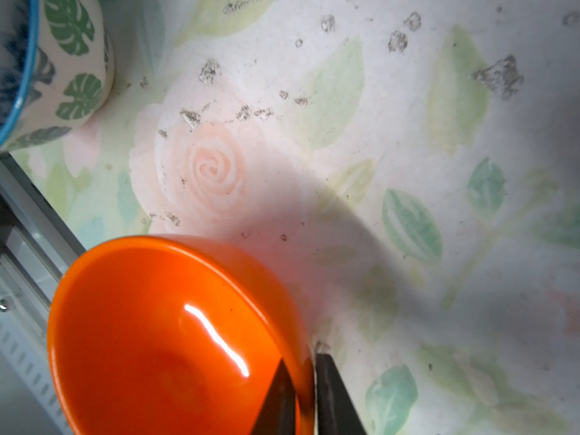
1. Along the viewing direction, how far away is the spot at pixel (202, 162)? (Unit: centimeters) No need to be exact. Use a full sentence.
Looking through the camera, the spot at pixel (202, 162) is about 14 cm away.
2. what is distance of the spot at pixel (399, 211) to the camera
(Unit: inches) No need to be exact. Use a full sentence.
The spot at pixel (399, 211) lies at roughly 4 in from the camera.
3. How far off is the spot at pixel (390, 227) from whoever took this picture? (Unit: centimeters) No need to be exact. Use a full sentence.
The depth of the spot at pixel (390, 227) is 11 cm.
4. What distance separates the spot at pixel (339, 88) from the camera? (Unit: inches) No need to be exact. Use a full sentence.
In camera coordinates, the spot at pixel (339, 88) has a depth of 4 in.
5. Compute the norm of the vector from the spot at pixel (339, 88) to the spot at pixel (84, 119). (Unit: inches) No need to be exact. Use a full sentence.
The estimated distance from the spot at pixel (84, 119) to the spot at pixel (339, 88) is 5 in.
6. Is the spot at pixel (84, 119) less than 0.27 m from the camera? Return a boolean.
true
